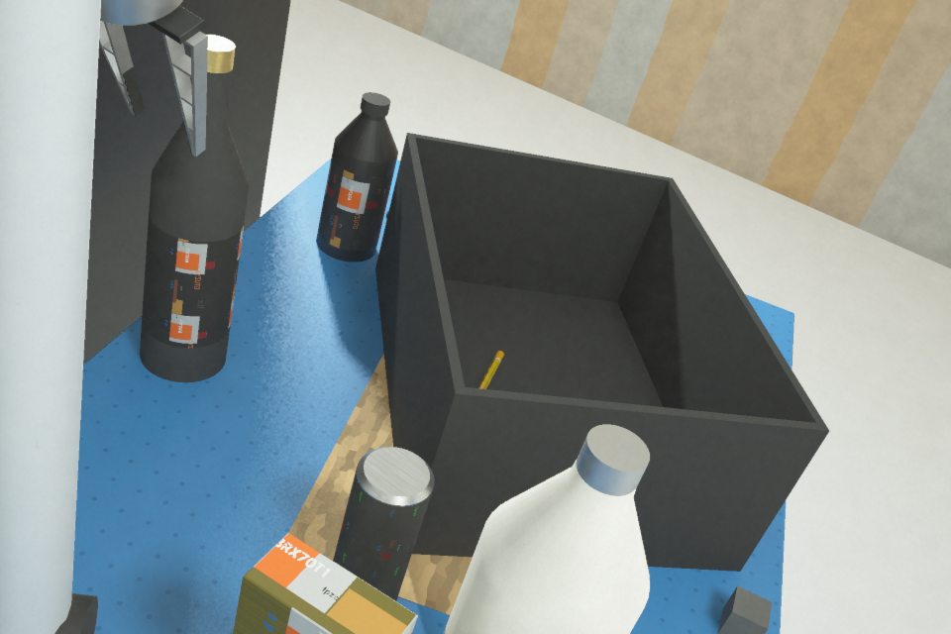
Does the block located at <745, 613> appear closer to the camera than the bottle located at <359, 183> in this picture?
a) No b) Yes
b) Yes
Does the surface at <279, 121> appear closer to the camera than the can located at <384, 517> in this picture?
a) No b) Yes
a) No
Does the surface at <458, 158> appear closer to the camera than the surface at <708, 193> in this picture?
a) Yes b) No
a) Yes
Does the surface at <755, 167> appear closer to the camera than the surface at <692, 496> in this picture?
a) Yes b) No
b) No
